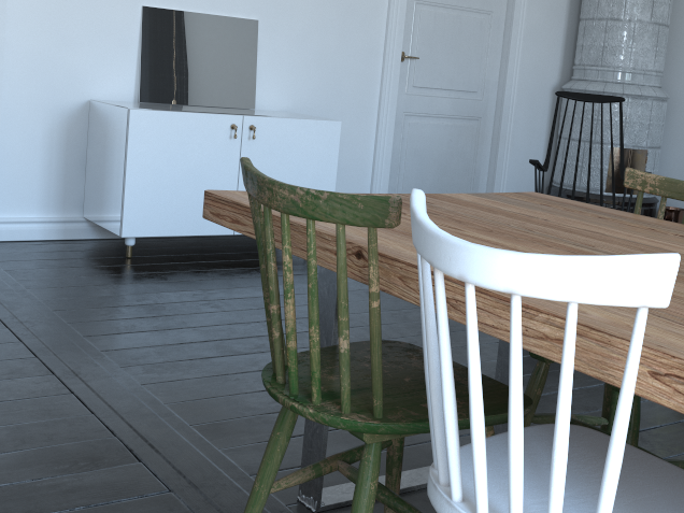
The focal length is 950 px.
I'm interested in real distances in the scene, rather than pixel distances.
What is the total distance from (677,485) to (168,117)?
351 cm

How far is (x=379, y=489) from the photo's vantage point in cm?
181

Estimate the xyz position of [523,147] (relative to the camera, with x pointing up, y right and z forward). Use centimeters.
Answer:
(77, 128, 666)

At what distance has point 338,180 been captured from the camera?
5.83 meters

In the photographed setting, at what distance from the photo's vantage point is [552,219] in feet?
7.03

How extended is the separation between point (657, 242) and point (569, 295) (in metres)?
0.98

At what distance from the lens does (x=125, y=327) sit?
3494mm

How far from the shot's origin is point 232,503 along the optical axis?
2201 millimetres

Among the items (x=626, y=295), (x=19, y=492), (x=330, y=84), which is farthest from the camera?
(x=330, y=84)

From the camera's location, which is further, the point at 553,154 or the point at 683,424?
the point at 553,154

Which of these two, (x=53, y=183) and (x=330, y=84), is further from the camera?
(x=330, y=84)

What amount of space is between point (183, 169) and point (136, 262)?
19.9 inches

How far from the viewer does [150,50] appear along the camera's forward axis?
4.94 metres

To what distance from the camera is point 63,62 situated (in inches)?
186

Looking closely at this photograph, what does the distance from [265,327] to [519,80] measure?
356 cm

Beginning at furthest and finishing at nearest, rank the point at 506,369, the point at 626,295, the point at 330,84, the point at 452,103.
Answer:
the point at 452,103, the point at 330,84, the point at 506,369, the point at 626,295

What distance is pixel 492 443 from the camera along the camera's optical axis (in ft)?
5.00

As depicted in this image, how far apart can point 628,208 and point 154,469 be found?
332 cm

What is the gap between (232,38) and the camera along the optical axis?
5204mm

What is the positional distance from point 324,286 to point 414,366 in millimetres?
356

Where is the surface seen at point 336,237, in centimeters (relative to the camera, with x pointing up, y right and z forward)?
(3, -1, 164)

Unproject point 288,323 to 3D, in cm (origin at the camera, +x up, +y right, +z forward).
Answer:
(-11, -9, 161)
